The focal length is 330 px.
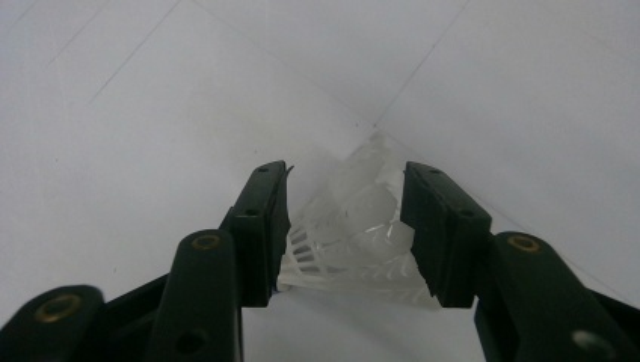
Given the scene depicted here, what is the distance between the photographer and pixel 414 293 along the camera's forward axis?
0.446ft

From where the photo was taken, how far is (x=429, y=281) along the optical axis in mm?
86

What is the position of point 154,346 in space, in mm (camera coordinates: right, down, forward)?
(-24, 24, 47)

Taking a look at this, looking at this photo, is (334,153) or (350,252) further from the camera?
(334,153)

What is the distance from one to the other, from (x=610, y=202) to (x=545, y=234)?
3.3cm

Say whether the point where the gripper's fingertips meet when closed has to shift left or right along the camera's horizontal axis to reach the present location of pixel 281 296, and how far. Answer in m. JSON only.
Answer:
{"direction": "left", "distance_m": 0.025}

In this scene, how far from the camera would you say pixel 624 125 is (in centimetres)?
15.0

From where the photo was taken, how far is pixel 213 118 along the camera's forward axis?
156mm

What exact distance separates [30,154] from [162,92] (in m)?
0.069

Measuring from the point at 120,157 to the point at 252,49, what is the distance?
8.2 cm

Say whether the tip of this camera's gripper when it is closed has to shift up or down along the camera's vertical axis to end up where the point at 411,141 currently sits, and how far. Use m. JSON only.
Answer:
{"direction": "up", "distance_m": 0.025}

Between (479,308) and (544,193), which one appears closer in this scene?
(479,308)

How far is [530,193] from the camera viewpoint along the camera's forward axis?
0.147m

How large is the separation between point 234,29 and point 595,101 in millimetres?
176

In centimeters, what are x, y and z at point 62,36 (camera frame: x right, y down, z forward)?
(-12.9, -7.3, 16.4)

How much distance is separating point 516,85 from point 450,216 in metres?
0.114

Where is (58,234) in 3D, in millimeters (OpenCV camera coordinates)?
(-120, 25, 150)

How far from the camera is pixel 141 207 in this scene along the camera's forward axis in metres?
0.151

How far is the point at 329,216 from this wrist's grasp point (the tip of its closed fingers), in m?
0.023

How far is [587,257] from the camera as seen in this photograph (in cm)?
14.2

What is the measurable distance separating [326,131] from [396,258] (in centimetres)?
6.5

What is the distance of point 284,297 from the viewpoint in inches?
5.63

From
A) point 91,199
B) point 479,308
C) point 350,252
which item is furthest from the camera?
point 91,199

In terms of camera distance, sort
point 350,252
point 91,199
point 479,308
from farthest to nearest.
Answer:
point 91,199 → point 350,252 → point 479,308

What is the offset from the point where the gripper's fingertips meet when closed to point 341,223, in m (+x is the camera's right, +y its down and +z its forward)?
(0.000, 0.011, 0.020)

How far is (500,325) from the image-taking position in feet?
0.204
